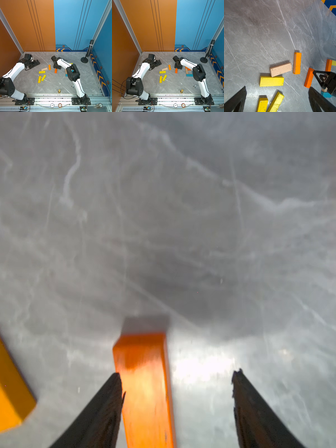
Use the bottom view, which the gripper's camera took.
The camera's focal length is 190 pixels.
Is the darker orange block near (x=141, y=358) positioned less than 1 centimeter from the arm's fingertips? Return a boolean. False
